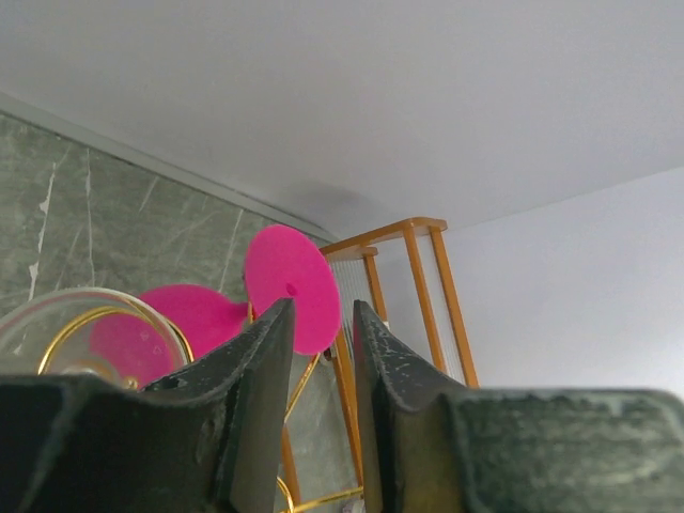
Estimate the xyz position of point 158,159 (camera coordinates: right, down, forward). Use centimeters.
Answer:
(-25.7, -14.0, 58.6)

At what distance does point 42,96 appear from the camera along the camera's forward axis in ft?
1.515

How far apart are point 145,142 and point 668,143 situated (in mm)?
734

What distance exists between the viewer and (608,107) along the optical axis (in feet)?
1.694

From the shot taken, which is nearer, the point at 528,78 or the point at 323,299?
the point at 323,299

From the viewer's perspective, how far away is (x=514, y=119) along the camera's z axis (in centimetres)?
53.6

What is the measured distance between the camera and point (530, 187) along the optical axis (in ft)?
2.326

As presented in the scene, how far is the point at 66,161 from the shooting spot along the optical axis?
1.583 ft

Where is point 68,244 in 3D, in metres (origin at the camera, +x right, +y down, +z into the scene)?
(-0.303, -0.017, 0.462)

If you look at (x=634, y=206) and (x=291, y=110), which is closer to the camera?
(x=291, y=110)

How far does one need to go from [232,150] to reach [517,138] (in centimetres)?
39.7

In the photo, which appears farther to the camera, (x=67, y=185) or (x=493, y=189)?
(x=493, y=189)

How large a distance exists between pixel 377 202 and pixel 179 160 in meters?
0.340

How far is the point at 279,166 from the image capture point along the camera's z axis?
0.629m

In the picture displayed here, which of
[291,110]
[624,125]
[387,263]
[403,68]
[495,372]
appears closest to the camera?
[403,68]

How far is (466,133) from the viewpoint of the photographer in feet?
1.841

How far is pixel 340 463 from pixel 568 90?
0.663 meters

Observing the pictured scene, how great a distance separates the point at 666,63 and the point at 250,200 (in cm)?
58.4

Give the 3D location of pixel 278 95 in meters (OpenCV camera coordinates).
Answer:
(-0.072, -0.189, 0.482)

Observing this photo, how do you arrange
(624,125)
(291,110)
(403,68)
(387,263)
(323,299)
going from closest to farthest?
1. (323,299)
2. (403,68)
3. (291,110)
4. (624,125)
5. (387,263)

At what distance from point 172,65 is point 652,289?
743mm

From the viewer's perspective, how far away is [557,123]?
546 millimetres

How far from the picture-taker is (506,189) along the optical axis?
0.715 m
